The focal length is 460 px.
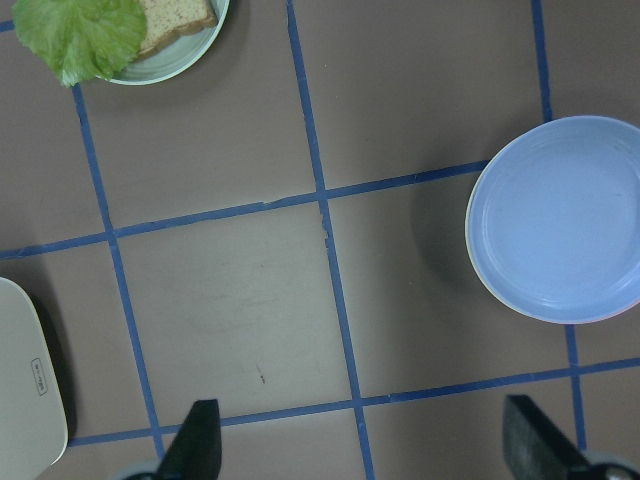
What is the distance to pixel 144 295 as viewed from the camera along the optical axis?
532 millimetres

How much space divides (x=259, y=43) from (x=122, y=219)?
9.63 inches

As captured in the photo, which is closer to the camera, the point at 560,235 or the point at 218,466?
the point at 218,466

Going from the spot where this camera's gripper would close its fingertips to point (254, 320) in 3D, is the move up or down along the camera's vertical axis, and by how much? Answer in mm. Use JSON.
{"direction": "down", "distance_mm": 32}

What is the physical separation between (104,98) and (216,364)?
0.321 m

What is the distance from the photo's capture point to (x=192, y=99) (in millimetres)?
498

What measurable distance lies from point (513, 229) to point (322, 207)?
0.203 metres

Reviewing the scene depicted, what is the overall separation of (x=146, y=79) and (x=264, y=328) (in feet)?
0.967

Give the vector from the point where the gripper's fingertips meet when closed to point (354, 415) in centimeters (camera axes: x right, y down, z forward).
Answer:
(2.4, 14.3, 37.6)

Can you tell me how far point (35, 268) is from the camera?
0.537m

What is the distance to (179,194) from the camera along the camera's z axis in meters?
0.513

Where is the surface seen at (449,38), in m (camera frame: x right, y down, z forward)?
(0.129, -0.208, 0.473)

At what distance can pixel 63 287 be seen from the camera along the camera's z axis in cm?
53.8

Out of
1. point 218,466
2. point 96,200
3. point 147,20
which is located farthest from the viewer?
point 96,200

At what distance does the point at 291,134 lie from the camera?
49.7 cm

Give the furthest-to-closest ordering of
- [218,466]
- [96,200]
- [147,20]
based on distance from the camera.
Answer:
[96,200]
[147,20]
[218,466]

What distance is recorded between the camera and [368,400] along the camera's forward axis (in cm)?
53.3

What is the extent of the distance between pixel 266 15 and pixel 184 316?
340 mm

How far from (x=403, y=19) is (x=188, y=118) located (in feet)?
0.812

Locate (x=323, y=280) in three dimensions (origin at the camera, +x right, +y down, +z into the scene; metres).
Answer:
(0.001, 0.043, 0.516)

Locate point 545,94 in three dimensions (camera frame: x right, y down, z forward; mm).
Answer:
(229, -151, 475)

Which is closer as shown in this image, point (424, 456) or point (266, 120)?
point (266, 120)

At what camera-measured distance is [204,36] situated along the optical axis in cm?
47.5

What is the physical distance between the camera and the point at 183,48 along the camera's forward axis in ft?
1.583

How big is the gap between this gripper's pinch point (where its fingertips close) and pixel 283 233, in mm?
362

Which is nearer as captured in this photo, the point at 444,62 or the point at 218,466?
the point at 218,466

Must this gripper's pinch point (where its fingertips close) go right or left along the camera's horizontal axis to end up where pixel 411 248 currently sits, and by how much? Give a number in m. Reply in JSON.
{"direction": "right", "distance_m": 0.084}
